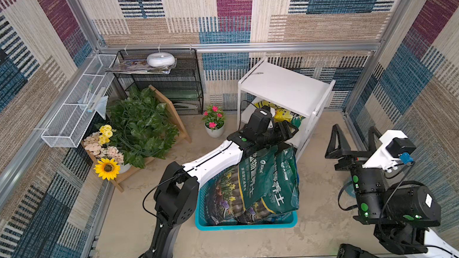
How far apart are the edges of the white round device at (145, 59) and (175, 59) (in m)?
0.115
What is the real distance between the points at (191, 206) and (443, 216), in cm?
79.1
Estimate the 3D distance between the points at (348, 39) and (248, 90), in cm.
51.8
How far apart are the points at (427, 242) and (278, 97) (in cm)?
54.3
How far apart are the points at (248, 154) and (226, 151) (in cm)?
7.9
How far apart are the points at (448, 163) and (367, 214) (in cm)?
47.2
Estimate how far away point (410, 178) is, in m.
0.843
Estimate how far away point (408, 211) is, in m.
0.381
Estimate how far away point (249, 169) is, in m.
0.794
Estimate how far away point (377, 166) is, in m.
0.476
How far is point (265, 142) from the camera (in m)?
0.742
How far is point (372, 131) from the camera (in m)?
0.531
